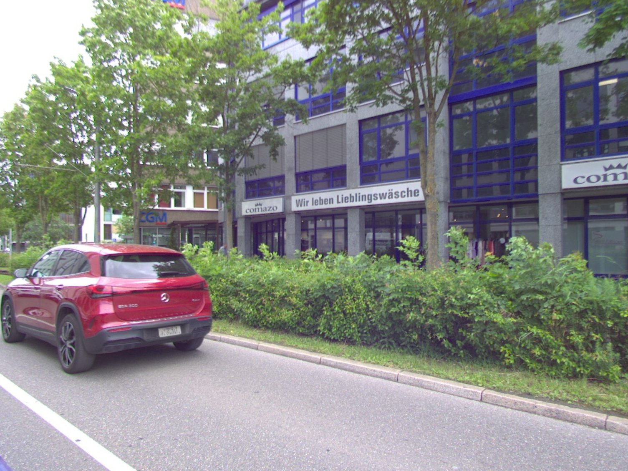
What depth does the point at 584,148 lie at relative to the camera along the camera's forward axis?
501 inches

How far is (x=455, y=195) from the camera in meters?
15.7

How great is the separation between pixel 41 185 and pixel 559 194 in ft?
107

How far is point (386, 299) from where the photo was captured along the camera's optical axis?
5975 millimetres

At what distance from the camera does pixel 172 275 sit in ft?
15.4

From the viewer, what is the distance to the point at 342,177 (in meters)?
18.5

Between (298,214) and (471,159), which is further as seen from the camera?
(298,214)

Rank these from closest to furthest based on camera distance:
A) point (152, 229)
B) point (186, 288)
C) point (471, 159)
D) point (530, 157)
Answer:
point (186, 288) < point (530, 157) < point (471, 159) < point (152, 229)

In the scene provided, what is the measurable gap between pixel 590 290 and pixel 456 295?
139 centimetres

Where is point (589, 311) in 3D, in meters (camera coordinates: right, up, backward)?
(2.89, -0.78, -4.41)

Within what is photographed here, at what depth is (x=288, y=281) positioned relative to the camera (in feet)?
22.7

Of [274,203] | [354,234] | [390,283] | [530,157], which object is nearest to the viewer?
[390,283]

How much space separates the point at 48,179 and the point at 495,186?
101 feet

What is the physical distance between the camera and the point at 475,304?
4961 millimetres

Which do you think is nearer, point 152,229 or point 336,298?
point 336,298

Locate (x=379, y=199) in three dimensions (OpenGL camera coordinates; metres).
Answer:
(2.66, 1.41, -16.93)

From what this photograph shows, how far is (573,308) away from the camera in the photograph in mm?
4438

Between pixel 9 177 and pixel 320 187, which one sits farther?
pixel 9 177

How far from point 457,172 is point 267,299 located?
11.1 metres

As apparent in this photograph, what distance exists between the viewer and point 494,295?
4.73 m

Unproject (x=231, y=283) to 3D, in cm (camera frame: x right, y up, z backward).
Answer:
(-99, -56, -497)

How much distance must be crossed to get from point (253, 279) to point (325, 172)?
41.1ft

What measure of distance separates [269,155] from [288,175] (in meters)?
1.82
